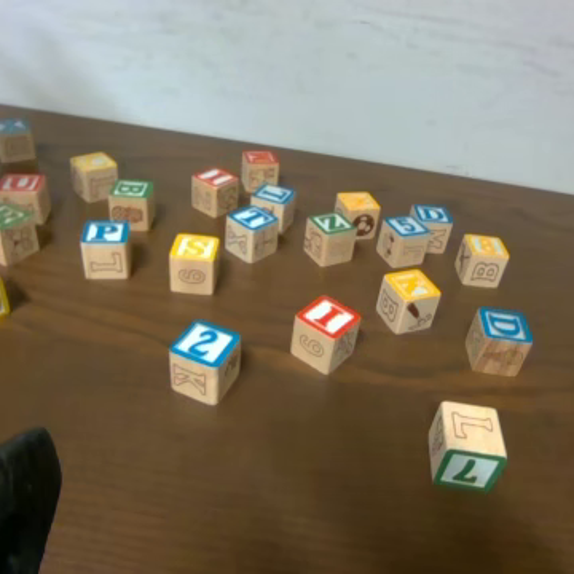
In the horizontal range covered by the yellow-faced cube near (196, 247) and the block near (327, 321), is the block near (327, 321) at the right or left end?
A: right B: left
A

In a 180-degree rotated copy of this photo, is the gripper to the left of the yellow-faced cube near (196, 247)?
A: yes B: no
A

